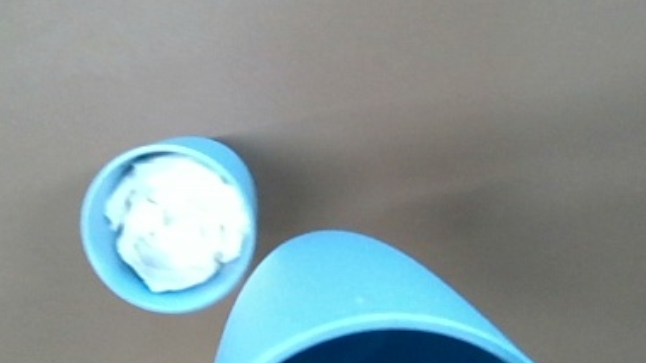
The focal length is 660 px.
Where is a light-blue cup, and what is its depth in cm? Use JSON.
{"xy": [213, 155], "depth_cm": 30.9}
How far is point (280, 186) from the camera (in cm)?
39.6
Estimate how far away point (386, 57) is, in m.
0.376
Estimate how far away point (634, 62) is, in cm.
36.6
